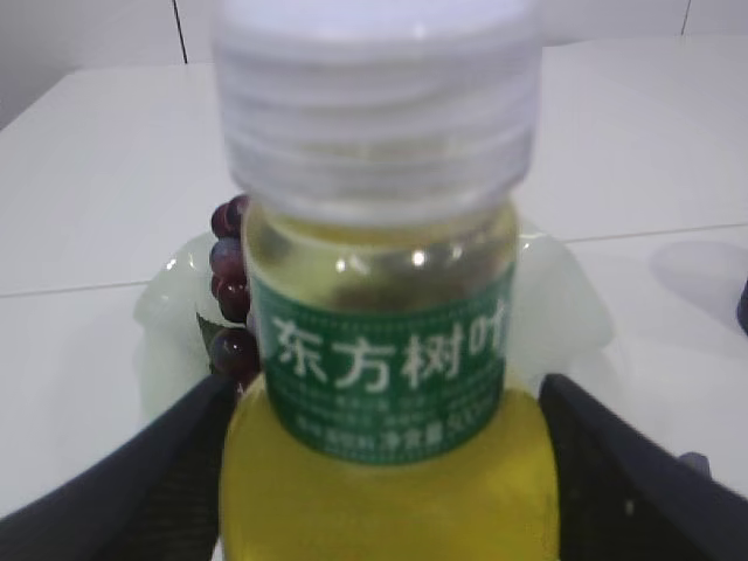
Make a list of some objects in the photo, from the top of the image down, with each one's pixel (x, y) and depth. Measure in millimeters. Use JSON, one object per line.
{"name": "dark purple object", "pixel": [237, 206], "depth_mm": 243}
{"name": "dark purple object", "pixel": [220, 227], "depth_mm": 248}
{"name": "dark purple object", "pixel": [226, 258], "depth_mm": 237}
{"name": "dark purple object", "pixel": [233, 297], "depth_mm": 249}
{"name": "purple grape bunch", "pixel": [234, 351], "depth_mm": 238}
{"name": "dark purple object", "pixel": [234, 352], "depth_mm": 238}

